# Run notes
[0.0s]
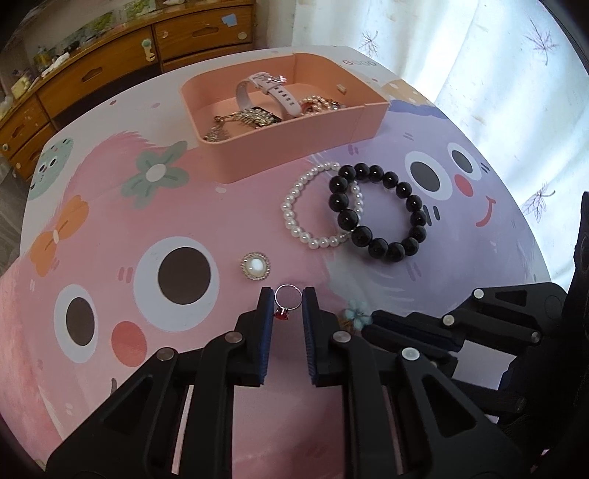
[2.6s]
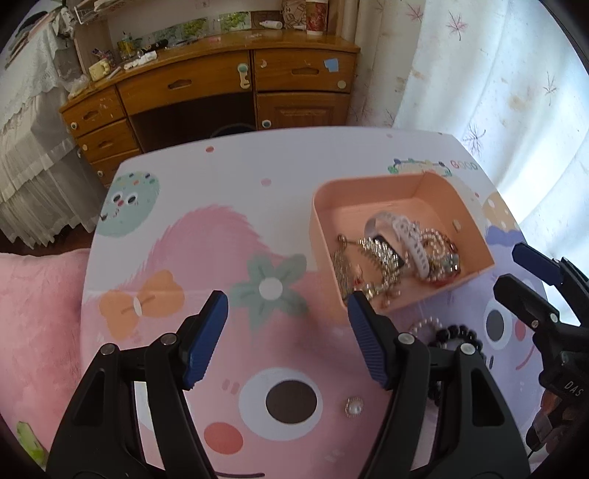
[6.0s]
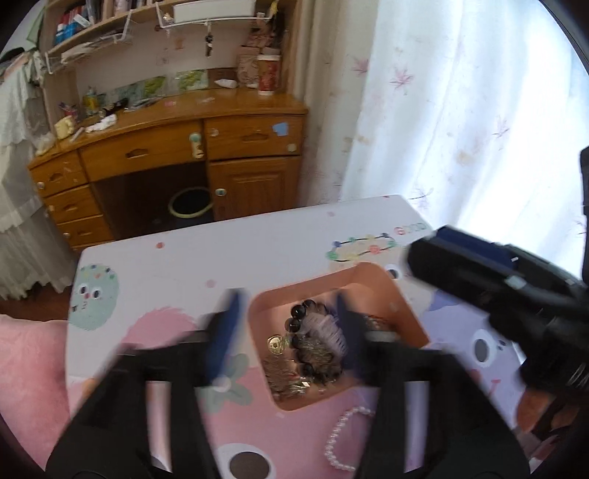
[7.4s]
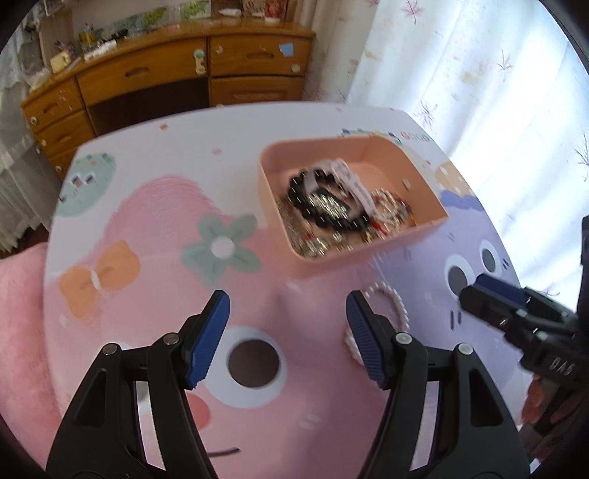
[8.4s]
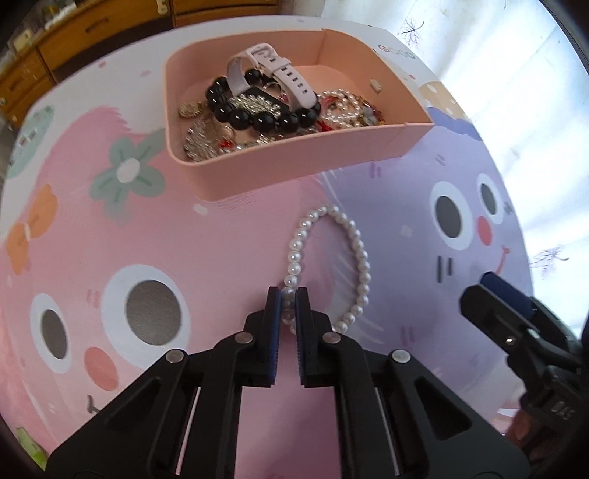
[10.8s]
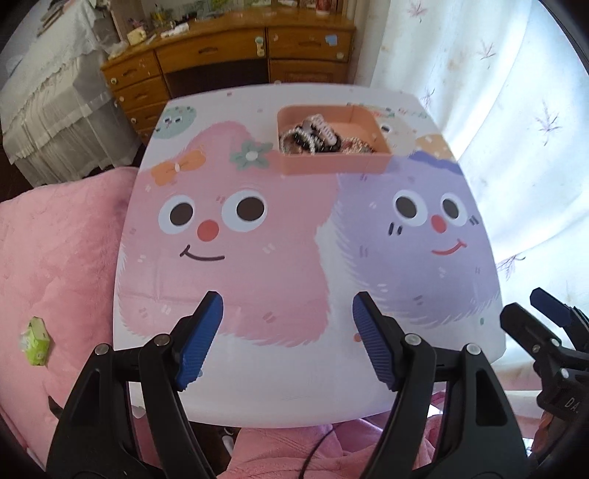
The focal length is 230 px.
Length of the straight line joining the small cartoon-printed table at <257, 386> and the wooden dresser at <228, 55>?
Around 1.070 m.

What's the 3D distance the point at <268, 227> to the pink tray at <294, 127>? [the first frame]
Roughly 0.079 m in a straight line.

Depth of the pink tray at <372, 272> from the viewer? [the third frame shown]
The camera is 0.275 m from the pink tray at <372, 272>.

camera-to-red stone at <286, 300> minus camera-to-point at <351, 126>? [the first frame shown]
Estimated -0.048 m.

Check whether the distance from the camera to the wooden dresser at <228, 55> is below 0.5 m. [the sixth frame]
no

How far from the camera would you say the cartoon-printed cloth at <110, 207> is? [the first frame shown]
Somewhere near 0.162 m.

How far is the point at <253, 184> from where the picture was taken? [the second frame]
I'd estimate 0.269 m.

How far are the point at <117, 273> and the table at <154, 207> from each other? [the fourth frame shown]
approx 0.082 m

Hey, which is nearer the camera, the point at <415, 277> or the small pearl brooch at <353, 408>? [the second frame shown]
The small pearl brooch at <353, 408> is closest.

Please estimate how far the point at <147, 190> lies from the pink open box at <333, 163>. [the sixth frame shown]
0.330 m

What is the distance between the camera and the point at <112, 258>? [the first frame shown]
About 0.143 m.

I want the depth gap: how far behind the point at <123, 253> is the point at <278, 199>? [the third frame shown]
The point at <278, 199> is farther by 0.633 m.

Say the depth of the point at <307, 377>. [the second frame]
Depth: 0.160 m.

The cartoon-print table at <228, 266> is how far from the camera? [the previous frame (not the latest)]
Its depth is about 0.132 m.

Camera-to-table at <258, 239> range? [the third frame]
I'd say 0.346 m.

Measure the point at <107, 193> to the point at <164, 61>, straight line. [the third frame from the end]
roughly 0.594 m

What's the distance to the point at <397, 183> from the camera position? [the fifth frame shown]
Roughly 0.169 m from the viewpoint.

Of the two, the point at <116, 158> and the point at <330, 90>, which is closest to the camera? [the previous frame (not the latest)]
That's the point at <116, 158>.

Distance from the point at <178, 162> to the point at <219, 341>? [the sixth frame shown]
0.316 m

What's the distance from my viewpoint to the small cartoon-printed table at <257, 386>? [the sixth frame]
Looks like 0.236 m.

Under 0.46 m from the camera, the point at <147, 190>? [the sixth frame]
yes

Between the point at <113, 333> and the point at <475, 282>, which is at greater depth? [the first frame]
I'd go with the point at <475, 282>.

